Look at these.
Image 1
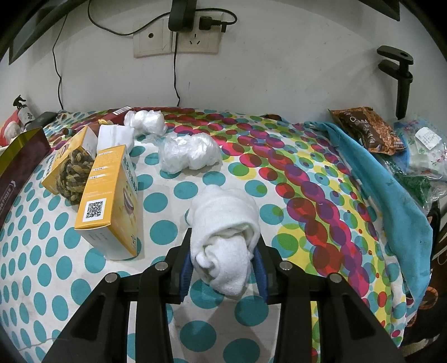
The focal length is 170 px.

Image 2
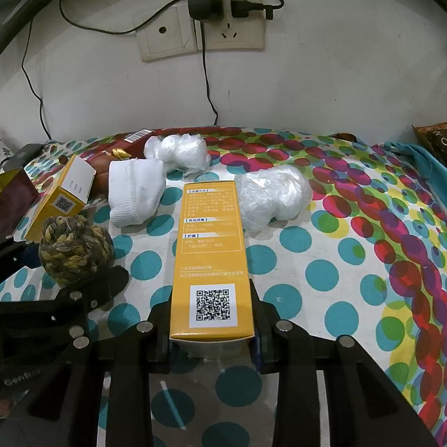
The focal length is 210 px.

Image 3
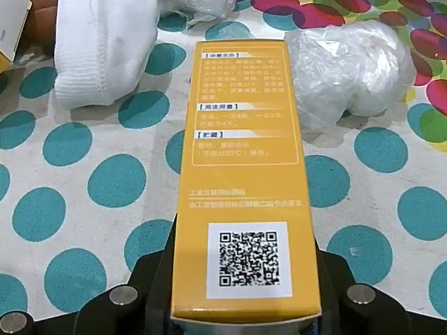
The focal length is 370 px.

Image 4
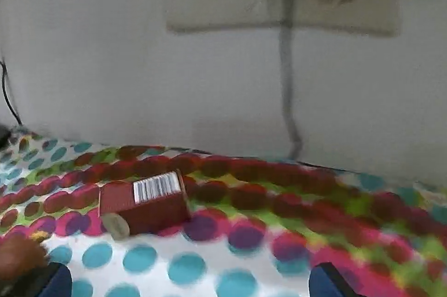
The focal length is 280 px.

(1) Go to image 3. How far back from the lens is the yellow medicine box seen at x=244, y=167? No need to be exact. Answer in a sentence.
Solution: The yellow medicine box seen at x=244, y=167 appears at a camera distance of 90 mm.
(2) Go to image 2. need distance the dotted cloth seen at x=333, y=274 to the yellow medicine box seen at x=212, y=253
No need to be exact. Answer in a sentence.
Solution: The dotted cloth seen at x=333, y=274 and the yellow medicine box seen at x=212, y=253 sit about 93 mm from each other.
